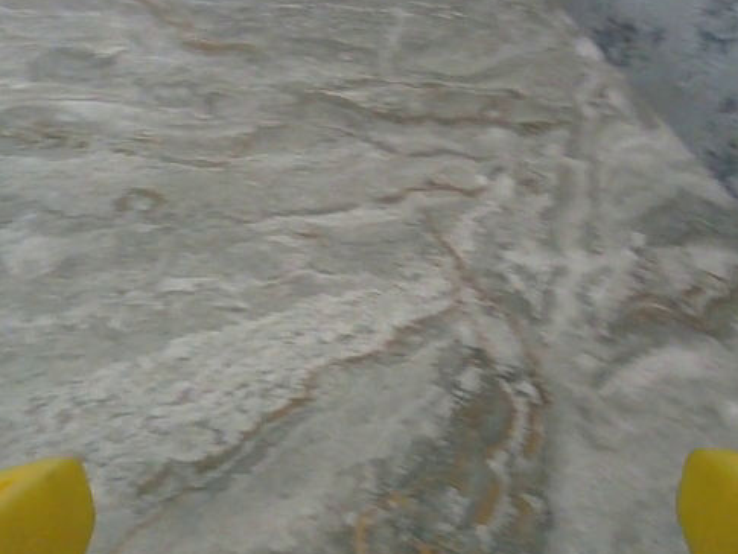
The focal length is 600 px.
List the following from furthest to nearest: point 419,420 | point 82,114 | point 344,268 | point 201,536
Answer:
1. point 82,114
2. point 344,268
3. point 419,420
4. point 201,536

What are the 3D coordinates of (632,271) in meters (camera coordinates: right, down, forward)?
(0.090, -0.002, 0.202)

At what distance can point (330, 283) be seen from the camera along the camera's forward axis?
0.596ft

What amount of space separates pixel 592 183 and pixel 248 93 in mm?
136

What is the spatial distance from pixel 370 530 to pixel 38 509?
3.15 inches

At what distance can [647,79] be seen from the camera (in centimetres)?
34.3

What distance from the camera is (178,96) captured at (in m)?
0.218

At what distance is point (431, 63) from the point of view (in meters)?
0.253

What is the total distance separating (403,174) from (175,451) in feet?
0.391

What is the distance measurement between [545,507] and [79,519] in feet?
0.357

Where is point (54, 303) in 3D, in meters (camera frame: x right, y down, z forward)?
(-0.087, 0.007, 0.166)

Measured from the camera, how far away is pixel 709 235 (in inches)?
8.62

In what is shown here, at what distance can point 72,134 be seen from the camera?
202 millimetres

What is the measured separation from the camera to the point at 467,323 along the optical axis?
18.0 cm

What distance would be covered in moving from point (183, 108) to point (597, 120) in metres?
0.168

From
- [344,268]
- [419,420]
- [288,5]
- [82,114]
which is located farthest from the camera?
[288,5]

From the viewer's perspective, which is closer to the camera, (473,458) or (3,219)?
(473,458)

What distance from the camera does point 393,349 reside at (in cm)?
17.2

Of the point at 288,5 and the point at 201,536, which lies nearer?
the point at 201,536

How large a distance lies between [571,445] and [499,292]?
5.1 cm

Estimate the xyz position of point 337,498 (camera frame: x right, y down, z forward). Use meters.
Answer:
(-0.008, 0.054, 0.146)

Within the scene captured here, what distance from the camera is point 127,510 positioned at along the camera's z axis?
0.452 feet

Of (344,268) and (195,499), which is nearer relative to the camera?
(195,499)
